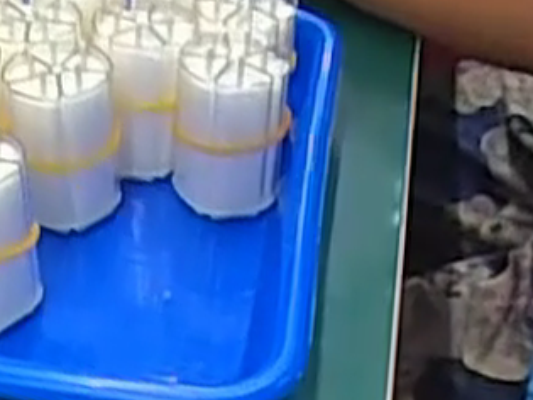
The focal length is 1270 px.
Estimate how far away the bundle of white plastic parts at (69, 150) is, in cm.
45.1
